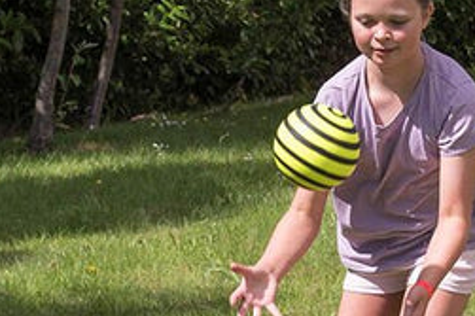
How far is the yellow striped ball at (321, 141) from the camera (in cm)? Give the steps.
Edges: (272, 148), (361, 147)
Actual size ≈ 23.4 cm
Size in pixels = sqrt((361 - 272)^2 + (148 - 147)^2) = 89 px
Focal length ≈ 1800 px
Distance from the camera = focal length * actual size / size in pixels = 1800 * 23.4 / 89 = 473.3 cm
